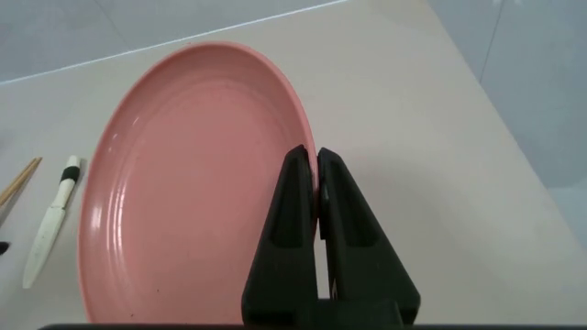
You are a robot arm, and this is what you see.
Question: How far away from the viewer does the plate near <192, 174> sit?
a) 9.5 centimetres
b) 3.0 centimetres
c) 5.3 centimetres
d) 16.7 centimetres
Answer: d

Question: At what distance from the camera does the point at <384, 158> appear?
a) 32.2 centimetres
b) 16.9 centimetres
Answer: a

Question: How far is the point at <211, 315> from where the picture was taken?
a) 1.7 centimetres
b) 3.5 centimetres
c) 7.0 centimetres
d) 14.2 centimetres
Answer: d

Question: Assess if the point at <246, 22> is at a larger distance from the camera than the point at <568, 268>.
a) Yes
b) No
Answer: a

